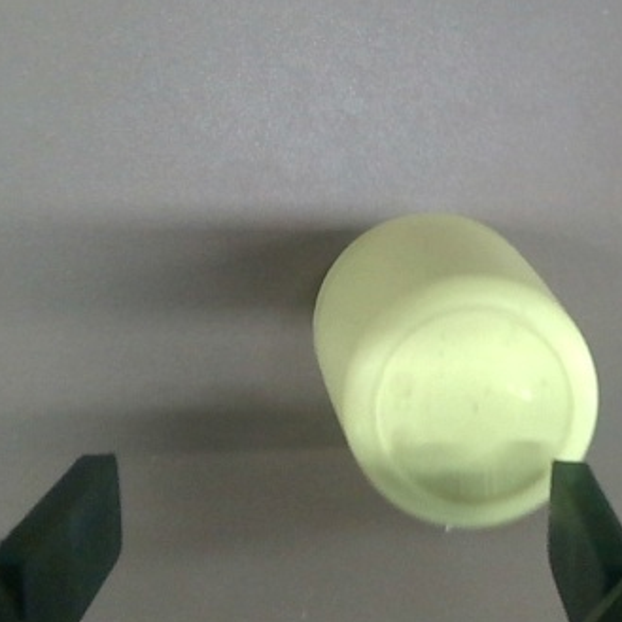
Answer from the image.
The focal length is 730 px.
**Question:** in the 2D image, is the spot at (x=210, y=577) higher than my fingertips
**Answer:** no

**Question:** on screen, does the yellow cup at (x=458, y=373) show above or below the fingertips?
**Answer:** above

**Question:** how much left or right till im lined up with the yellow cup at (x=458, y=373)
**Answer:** right by 2.5 cm

